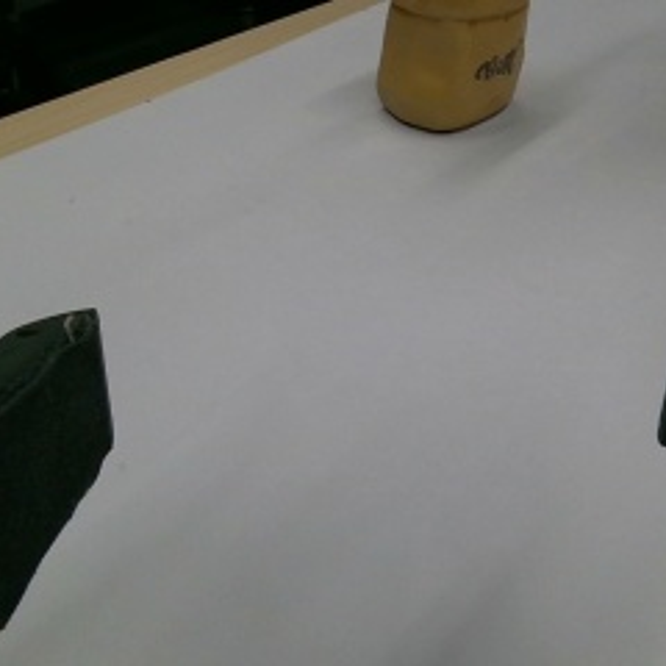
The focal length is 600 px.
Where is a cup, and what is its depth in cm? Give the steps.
Pixel: (453, 65)
Edge pixels: (378, 66), (520, 66)
Size in the image = 520 - 378 = 142 px
Real size ≈ 7.8 cm
Distance from the camera = focal length · real size / size in the image = 600 · 7.8 / 142 = 33.0 cm
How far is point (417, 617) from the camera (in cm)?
15.8
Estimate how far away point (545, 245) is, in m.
0.266
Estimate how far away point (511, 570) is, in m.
0.166
